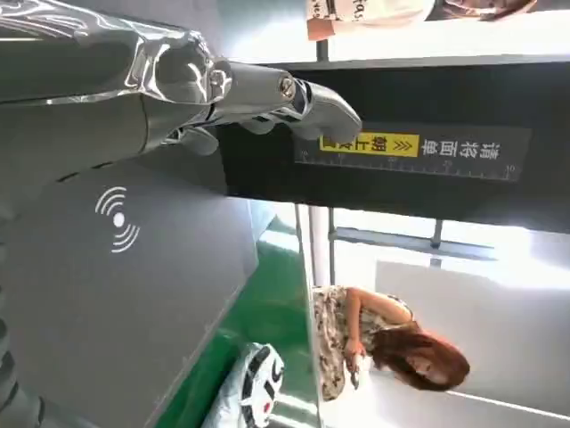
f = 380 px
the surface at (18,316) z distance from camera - 21.9cm
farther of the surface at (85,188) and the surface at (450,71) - the surface at (450,71)
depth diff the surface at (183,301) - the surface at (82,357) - 11.8cm
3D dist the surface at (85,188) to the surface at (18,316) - 9.1cm
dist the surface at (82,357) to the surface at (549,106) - 39.7cm
